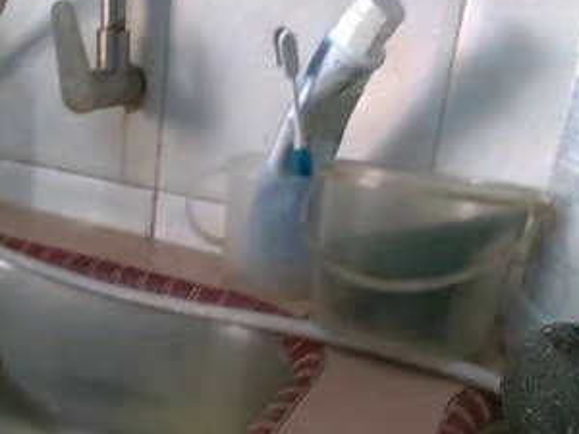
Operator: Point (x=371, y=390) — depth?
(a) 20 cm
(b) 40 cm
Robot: (b) 40 cm
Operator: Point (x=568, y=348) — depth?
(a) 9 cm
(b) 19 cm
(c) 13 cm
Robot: (a) 9 cm
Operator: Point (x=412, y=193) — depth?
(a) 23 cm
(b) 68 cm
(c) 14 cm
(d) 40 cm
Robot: (d) 40 cm
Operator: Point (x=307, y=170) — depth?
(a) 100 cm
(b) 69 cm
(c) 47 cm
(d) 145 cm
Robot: (c) 47 cm
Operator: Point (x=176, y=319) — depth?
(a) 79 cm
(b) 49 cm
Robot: (b) 49 cm
